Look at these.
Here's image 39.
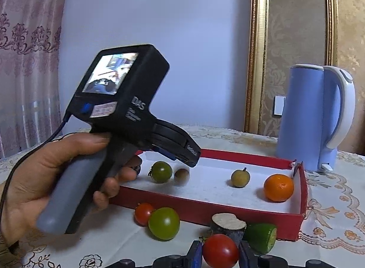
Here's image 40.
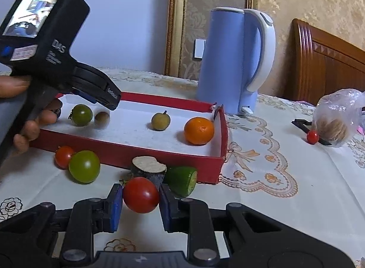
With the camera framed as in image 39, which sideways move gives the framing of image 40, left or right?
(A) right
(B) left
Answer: (A) right
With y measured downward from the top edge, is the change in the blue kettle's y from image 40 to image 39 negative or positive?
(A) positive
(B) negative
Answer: (A) positive
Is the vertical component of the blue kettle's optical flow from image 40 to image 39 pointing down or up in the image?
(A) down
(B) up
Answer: (A) down
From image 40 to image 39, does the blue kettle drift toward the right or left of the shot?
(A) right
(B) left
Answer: (A) right
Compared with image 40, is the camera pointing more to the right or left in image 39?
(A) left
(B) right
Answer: (A) left
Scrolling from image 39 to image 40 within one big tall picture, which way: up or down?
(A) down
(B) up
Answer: (A) down
